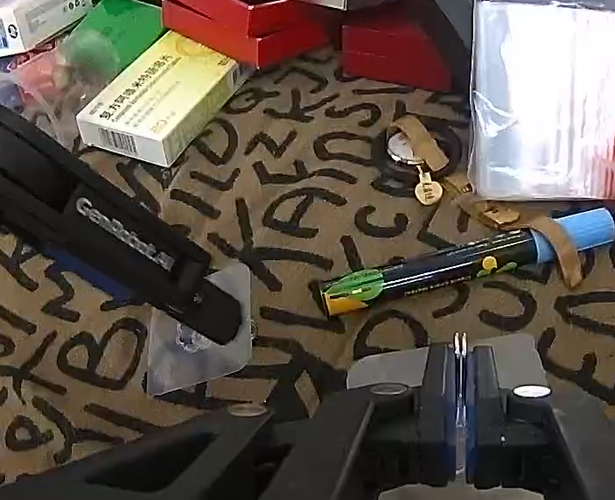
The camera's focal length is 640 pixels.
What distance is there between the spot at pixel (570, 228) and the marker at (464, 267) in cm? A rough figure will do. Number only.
5
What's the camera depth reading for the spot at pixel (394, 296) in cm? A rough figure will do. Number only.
28
